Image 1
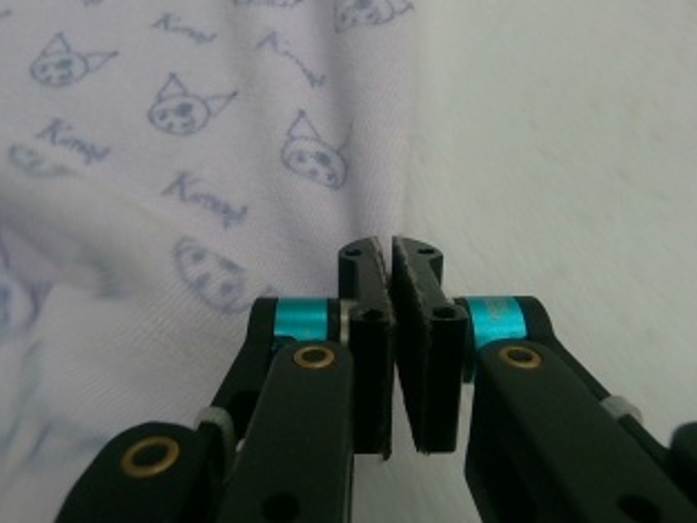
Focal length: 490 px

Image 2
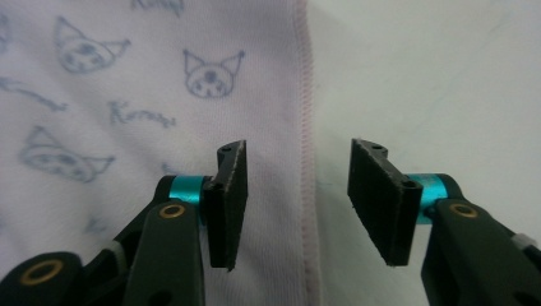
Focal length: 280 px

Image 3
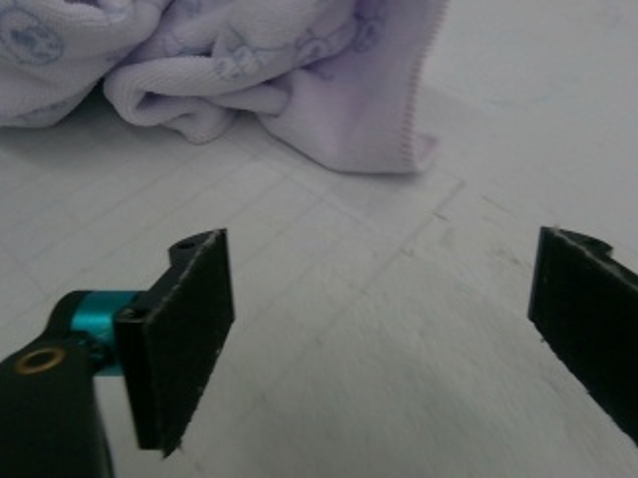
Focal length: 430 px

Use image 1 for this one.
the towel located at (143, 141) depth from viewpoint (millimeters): 156
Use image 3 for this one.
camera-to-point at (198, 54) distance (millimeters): 172
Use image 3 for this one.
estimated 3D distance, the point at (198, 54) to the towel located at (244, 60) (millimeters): 21
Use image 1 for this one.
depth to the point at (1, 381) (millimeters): 97
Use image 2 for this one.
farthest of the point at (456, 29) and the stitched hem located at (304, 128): point at (456, 29)
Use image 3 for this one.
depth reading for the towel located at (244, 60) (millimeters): 164
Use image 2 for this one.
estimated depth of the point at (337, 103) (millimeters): 133
